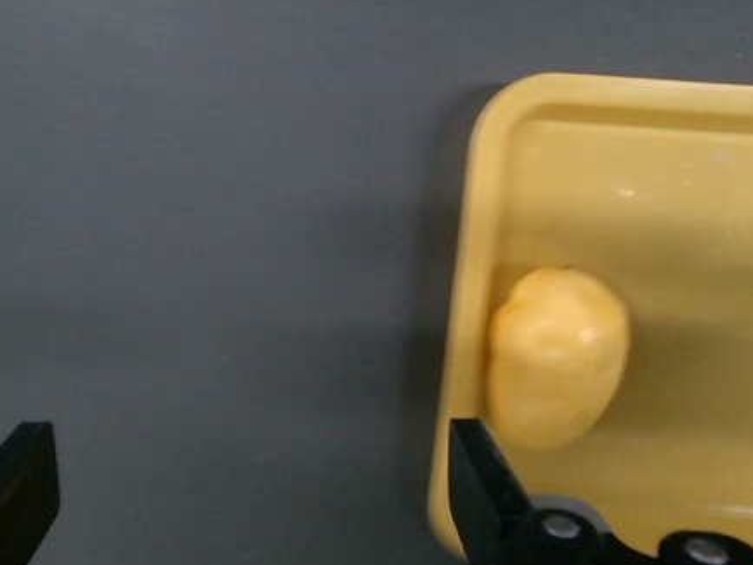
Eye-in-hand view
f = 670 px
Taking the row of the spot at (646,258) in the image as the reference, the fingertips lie below it.
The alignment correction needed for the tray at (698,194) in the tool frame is 21.9 centimeters to the right and 5.4 centimeters up.
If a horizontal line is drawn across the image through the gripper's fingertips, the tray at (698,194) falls above it.
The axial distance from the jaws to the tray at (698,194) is 18.9 centimeters.
